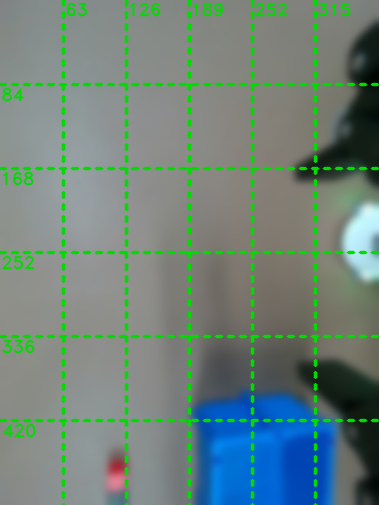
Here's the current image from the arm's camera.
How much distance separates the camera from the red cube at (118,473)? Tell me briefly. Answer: The red cube at (118,473) sits 23.3 in from the camera.
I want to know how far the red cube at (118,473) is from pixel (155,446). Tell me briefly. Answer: From the red cube at (118,473) to pixel (155,446) it is 3.6 in.
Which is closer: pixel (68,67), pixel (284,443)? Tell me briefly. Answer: Of pixel (284,443) and pixel (68,67), the one nearer the lens is pixel (68,67).
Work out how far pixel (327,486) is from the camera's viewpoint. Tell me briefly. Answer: Looking through the camera, pixel (327,486) is about 23.3 in away.
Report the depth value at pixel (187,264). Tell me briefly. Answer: The depth of pixel (187,264) is 25.3 in.
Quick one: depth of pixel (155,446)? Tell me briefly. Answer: The camera is separated from pixel (155,446) by 25.7 in.
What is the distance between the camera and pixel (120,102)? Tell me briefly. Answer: The camera is separated from pixel (120,102) by 23.1 in.
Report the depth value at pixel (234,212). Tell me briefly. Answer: The estimated depth of pixel (234,212) from the camera is 26.1 in.
